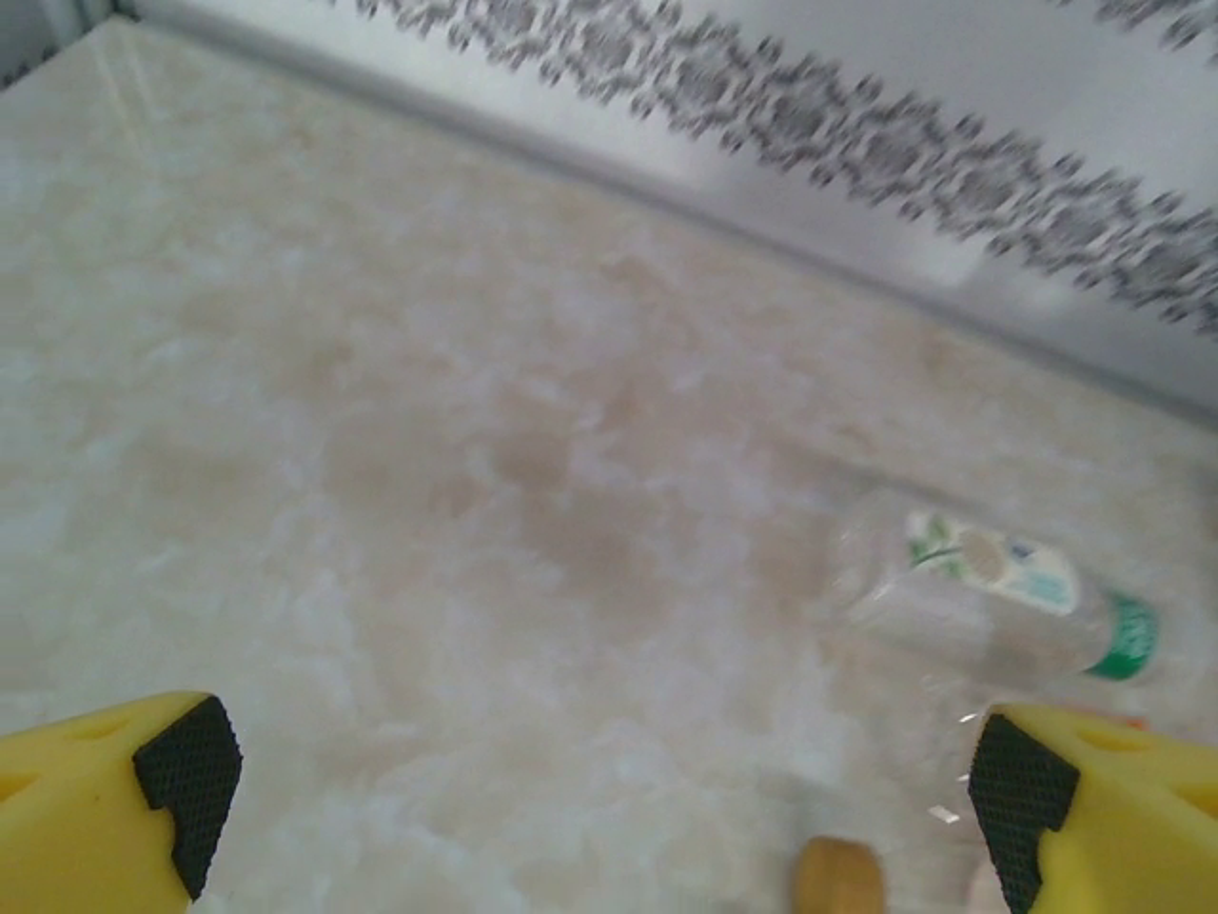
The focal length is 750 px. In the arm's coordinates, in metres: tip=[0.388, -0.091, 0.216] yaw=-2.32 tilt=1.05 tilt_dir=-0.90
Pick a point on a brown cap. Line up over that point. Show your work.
Brown cap: at (840, 876)
Where the gripper would land: (455, 872)
Gap right in the image: about 0.124 m
Gap up in the image: about -0.002 m
Image right, in the arm's axes = (cos(yaw), sin(yaw)) = (cos(-2.32), sin(-2.32)) = (-0.681, -0.732)
Image up, in the arm's axes = (-sin(yaw), cos(yaw)) = (0.732, -0.681)
Move = gap right * image right + gap up * image up = 0.124 * (-0.681, -0.732) + (-0.002) * (0.732, -0.681) = (-0.086, -0.089) m
Goal = tip + move = (0.388, -0.091) + (-0.086, -0.089) = (0.302, -0.180) m
Length of the move = sqrt((-0.086)^2 + (-0.089)^2) = 0.124 m
Lined up before moving (within 0.02 m)? 0.124 >= 0.02, so no
